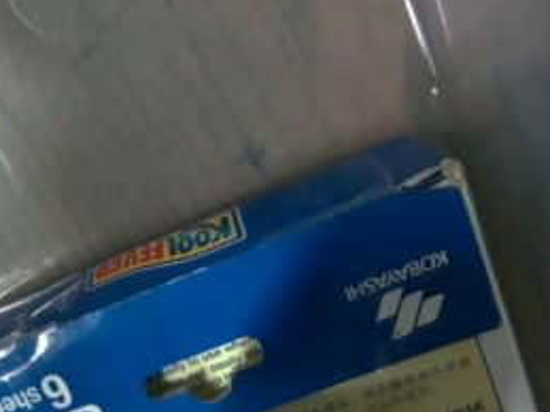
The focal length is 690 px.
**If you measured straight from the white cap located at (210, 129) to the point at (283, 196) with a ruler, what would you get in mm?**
no white cap in view

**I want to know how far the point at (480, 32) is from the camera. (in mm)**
approx. 144 millimetres

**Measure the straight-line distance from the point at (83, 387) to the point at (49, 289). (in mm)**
approx. 25 millimetres

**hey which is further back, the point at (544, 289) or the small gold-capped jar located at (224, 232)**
no small gold-capped jar visible

